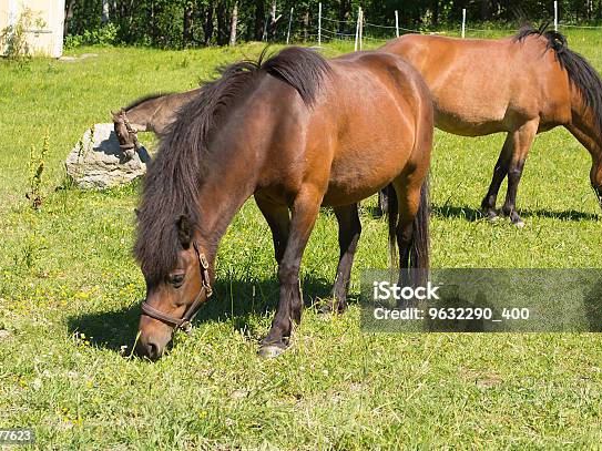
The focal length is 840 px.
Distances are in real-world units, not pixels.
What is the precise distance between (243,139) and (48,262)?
3034 mm

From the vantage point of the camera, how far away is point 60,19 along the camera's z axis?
26.0 m

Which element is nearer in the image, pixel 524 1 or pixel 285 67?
pixel 285 67

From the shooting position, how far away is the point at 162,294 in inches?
195

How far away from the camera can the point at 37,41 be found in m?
25.1

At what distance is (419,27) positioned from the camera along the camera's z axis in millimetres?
33041

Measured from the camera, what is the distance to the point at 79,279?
22.8ft

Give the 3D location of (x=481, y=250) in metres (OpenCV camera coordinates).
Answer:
(1.75, 0.25, 8.13)

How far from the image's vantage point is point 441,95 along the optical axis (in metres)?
9.64

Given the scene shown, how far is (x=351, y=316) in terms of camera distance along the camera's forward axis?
20.7ft

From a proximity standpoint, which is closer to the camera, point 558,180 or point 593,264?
point 593,264

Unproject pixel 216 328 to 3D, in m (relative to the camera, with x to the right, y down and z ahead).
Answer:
(-0.58, 0.71, 5.78)

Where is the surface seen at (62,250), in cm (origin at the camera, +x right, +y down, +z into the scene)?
(-221, 24, 780)

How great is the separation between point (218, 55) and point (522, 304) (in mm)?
20209

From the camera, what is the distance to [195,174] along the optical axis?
4975 millimetres

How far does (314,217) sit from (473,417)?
1.73 m

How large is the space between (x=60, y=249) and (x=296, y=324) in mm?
3061

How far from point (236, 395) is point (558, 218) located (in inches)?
233

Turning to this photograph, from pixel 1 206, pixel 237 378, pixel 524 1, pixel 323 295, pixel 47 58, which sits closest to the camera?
pixel 237 378

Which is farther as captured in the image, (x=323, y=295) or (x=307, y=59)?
(x=323, y=295)

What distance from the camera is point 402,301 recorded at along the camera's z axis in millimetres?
6619

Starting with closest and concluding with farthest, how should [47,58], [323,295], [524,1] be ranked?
[323,295], [47,58], [524,1]

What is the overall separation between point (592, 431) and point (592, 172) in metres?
6.08
